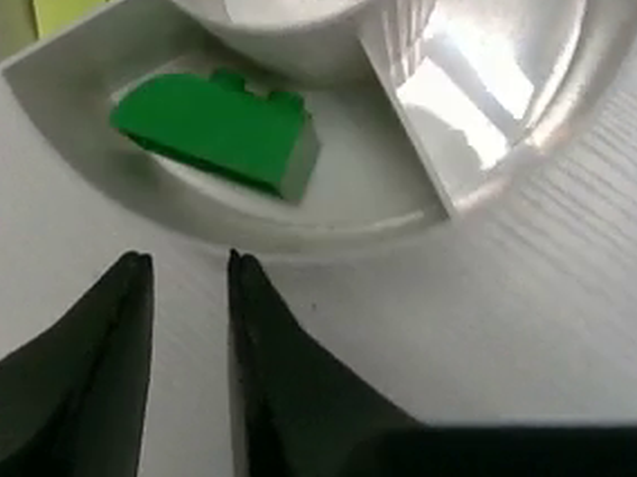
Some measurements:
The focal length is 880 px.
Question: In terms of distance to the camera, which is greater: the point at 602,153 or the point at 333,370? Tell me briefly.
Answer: Probably the point at 602,153.

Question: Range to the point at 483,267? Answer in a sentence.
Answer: I'd estimate 0.274 m.

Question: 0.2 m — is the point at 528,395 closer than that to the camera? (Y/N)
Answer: N

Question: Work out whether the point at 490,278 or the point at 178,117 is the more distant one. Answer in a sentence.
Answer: The point at 490,278 is more distant.

